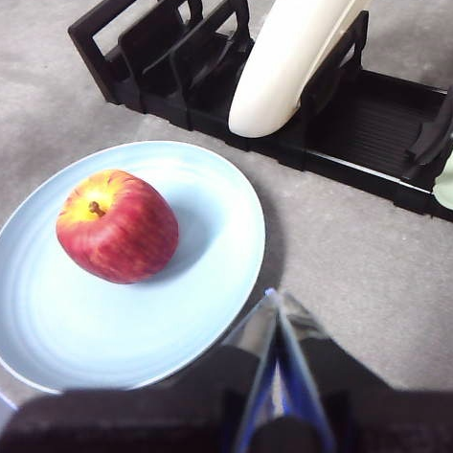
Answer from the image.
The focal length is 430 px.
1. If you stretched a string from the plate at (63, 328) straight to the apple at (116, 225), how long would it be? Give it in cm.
9.2cm
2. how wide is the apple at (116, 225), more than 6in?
no
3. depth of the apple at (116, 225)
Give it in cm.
25.8cm
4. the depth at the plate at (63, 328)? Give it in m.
0.293m
